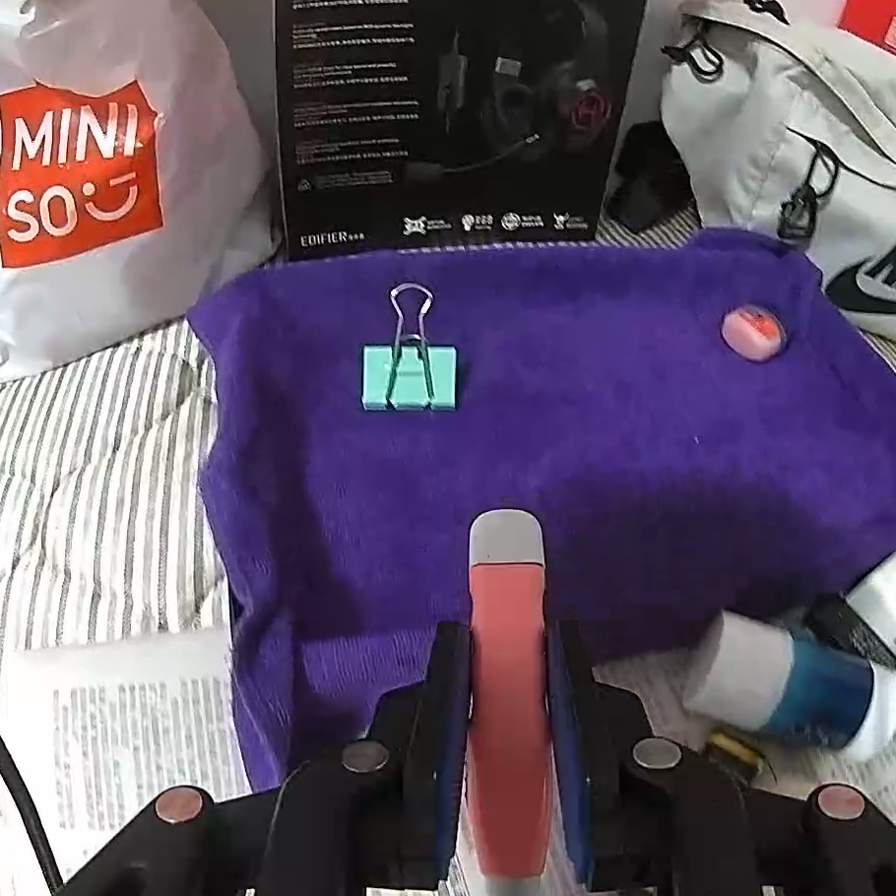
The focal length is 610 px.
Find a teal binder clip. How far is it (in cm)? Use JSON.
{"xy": [403, 376], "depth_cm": 26.4}
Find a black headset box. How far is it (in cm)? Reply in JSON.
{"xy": [452, 33], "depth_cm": 25.8}
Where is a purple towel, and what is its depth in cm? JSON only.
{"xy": [687, 479], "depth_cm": 26.0}
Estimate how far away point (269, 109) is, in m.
0.275
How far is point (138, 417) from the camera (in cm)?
25.7
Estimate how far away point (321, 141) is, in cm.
28.9
